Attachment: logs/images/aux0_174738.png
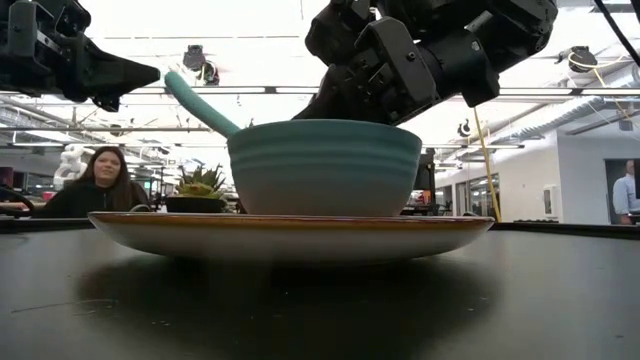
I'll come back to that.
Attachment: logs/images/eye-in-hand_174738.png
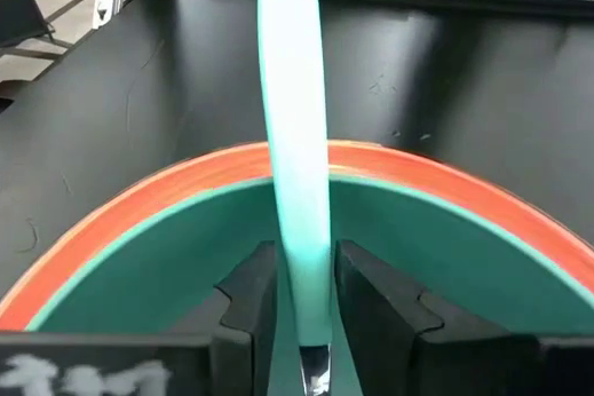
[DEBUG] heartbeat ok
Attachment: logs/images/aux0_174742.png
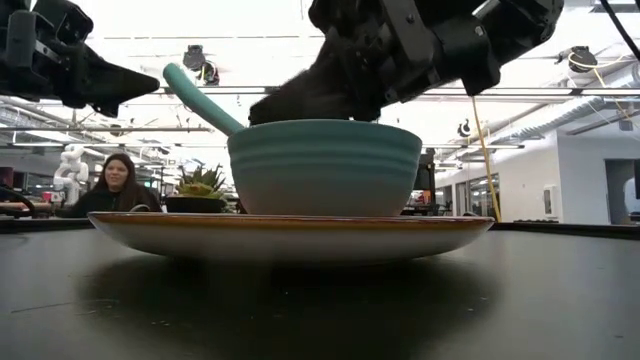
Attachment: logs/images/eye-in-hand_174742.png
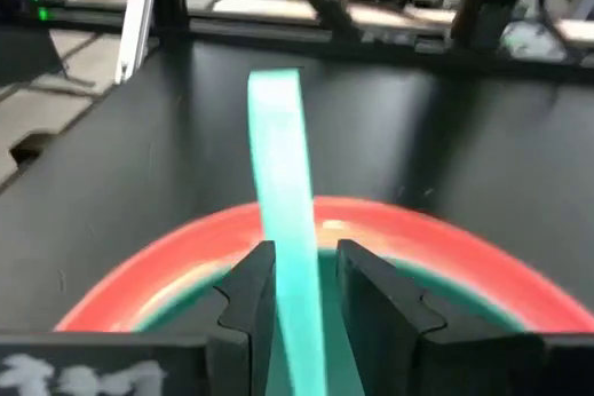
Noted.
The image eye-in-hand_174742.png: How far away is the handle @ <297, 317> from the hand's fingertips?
2 cm
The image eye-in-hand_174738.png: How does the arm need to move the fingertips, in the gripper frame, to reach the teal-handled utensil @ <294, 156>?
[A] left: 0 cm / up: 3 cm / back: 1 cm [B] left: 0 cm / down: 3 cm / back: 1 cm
A
